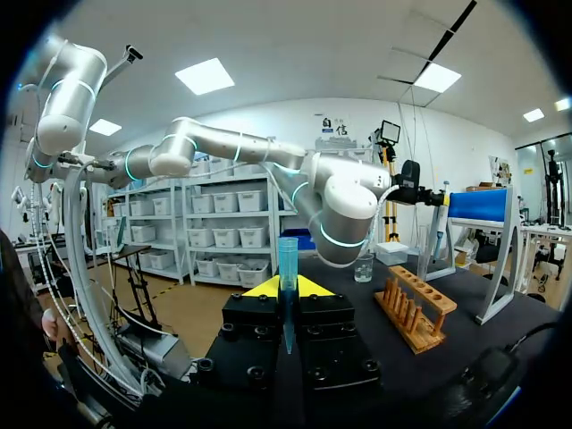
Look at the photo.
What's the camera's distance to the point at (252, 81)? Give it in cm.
The camera is 205.2 cm from the point at (252, 81).
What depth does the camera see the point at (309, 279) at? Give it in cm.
Approximately 62.2 cm.
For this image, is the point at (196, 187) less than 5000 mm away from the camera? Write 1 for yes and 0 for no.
1
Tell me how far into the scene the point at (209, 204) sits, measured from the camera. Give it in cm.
It's roughly 218.1 cm from the lens.
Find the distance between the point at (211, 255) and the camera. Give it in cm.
Approximately 250.9 cm.
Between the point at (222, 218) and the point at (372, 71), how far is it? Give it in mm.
My estimate is 2858 mm.
